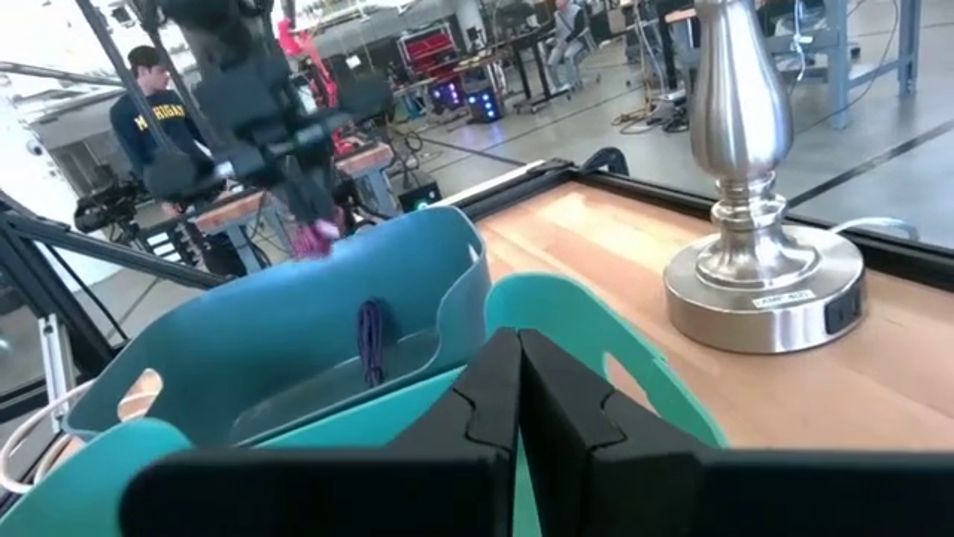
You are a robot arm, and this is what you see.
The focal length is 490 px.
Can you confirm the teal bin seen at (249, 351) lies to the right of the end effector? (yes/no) No.
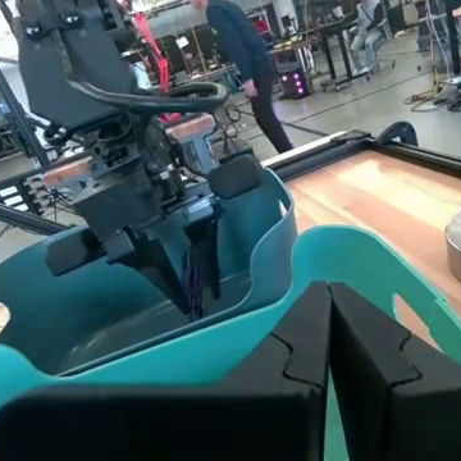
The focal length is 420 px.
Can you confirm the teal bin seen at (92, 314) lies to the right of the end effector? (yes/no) No.
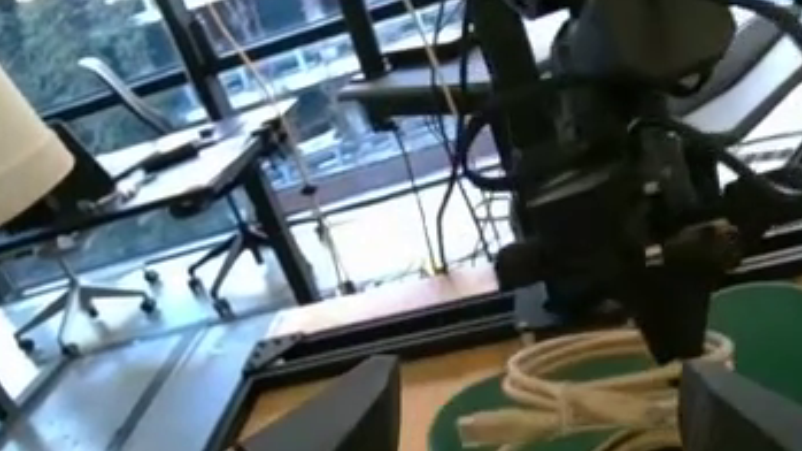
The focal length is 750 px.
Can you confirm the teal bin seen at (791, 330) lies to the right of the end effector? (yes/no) Yes.
